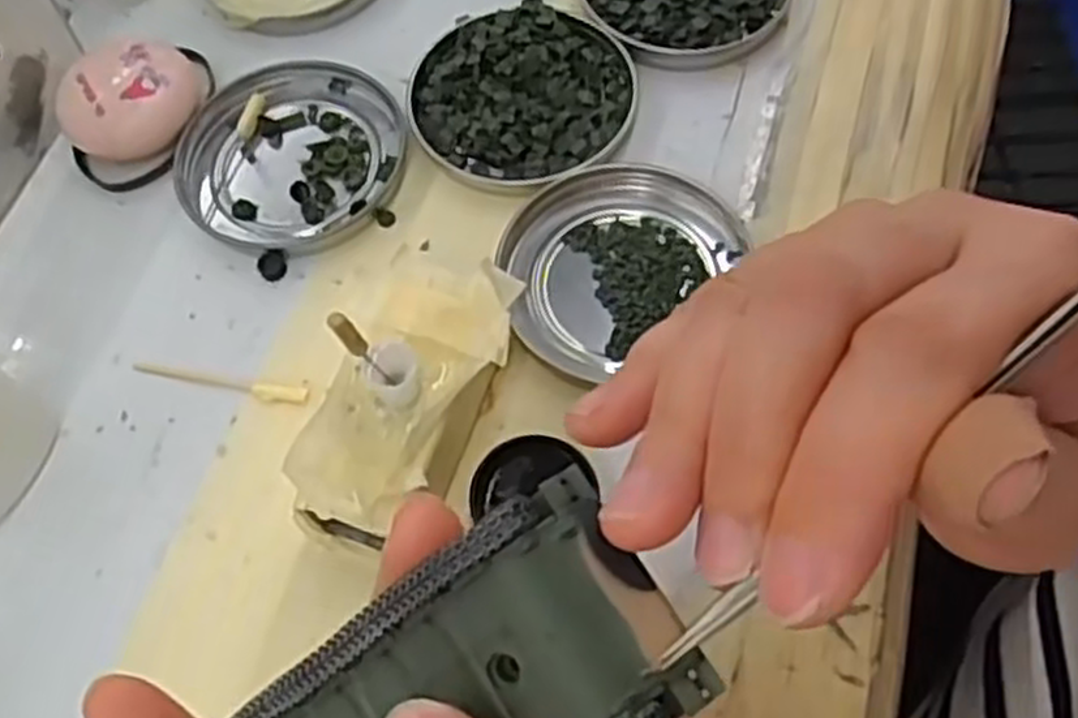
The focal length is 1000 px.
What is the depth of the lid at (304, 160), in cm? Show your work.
Edges: (173, 160), (406, 158)
Physical size ≈ 8.2 cm
Apparent size = √((406 - 173)² + (160 - 158)²) = 233 px
Depth = focal length · physical size / apparent size = 1000 · 8.2 / 233 = 35.2 cm
